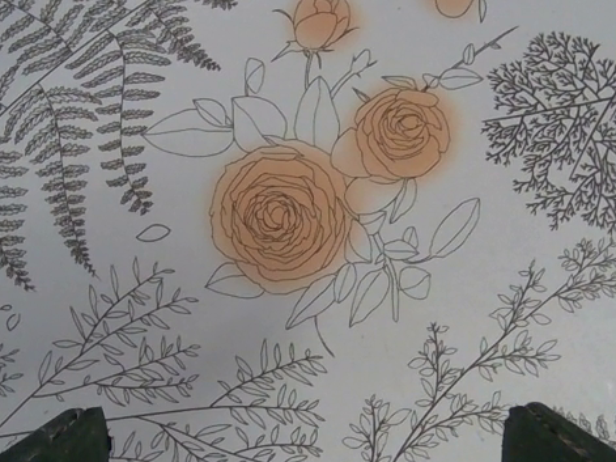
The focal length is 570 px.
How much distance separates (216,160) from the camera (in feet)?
0.521

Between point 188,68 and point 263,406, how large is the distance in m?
0.097

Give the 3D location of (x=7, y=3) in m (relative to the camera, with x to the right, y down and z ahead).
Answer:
(-0.087, -0.066, 0.161)

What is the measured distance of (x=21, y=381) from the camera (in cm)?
15.4

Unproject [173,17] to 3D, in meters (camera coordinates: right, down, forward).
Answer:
(-0.039, -0.061, 0.162)

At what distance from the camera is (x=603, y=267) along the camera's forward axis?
15.9 cm

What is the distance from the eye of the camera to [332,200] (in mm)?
159

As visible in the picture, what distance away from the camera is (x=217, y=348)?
155 millimetres

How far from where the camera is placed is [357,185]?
159 mm

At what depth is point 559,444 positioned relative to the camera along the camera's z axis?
0.244 ft

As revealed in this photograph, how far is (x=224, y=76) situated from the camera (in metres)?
0.161

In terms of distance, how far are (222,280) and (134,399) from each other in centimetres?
4.1

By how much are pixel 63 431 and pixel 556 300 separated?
130 millimetres

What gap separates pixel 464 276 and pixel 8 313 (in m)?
0.127

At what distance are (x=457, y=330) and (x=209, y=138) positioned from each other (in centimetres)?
8.7

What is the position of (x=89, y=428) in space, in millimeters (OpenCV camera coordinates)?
(-34, 31, 88)

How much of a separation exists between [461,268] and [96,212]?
0.338 ft

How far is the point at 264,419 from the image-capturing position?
154mm
